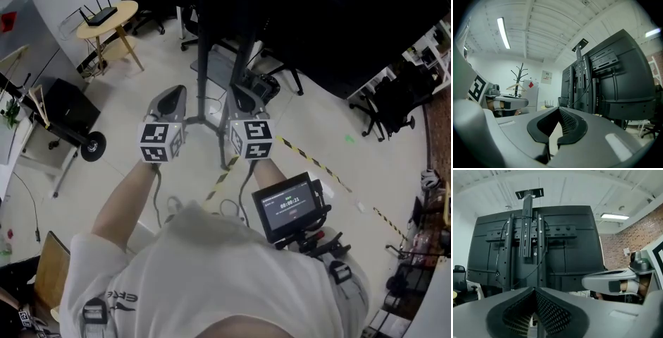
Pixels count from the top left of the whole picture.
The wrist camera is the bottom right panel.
Q1. distance camera the tall screen stand seen at [528, 237]
(in centimeters) Roughly is fine.
A1. 50 cm

Q2. What distance is the surface at [544, 267] from the camera at (centimeters)? Roughly is fine.
A2. 45 cm

Q3. the camera and the surface at [506, 249] less than 20 cm apart? Return a boolean.
A3. False

Q4. depth of the surface at [596, 245]
(in centimeters) Roughly is fine.
A4. 63 cm

Q5. Has the surface at [542, 217] got more than 110 cm of space between it and the camera? Return a boolean.
A5. False

